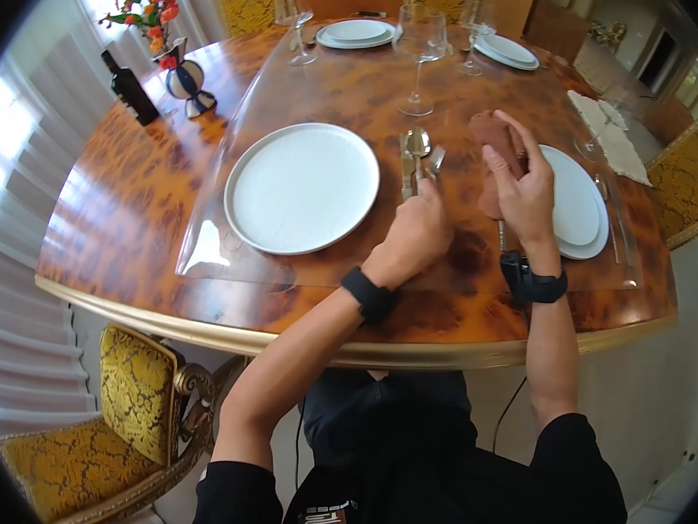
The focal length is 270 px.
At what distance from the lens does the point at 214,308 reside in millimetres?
359

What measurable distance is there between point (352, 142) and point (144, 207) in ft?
1.473

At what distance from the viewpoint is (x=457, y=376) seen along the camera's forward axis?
1.694 feet

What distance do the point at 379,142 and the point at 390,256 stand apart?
0.257 meters

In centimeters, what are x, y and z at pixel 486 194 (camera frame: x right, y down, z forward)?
(15.5, -7.7, 26.7)

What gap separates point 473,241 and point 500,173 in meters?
0.131

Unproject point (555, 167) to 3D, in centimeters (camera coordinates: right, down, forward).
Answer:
(36.5, -16.8, 34.8)

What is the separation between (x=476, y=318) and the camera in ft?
1.057

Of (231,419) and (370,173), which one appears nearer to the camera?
(231,419)

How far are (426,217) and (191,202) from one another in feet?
1.340

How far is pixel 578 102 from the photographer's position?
0.460 metres

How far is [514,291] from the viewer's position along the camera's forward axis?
29.6cm

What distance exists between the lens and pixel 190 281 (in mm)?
376

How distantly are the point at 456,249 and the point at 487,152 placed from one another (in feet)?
0.481

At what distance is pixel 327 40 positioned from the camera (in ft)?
1.834

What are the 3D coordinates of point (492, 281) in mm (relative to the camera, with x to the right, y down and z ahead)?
(200, 27, 337)

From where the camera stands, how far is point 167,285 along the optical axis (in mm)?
376

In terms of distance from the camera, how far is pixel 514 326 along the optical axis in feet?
1.023

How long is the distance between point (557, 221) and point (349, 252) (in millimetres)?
330
